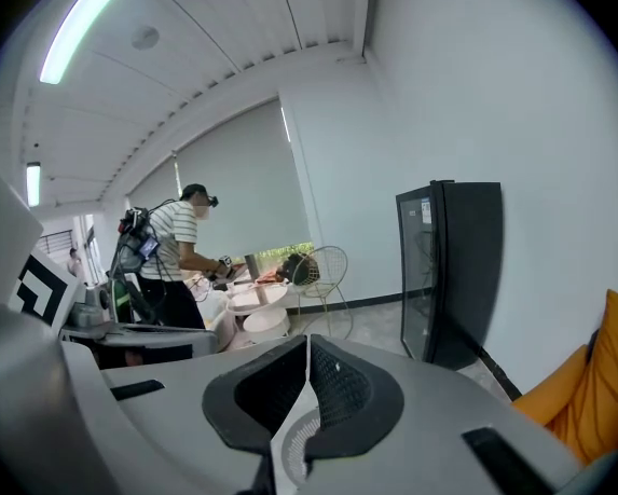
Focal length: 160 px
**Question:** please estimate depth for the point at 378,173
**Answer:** ~1351 millimeters

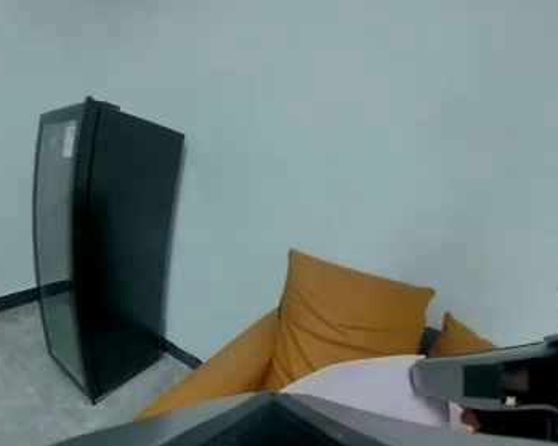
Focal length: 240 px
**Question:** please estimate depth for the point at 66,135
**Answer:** ~552 millimeters

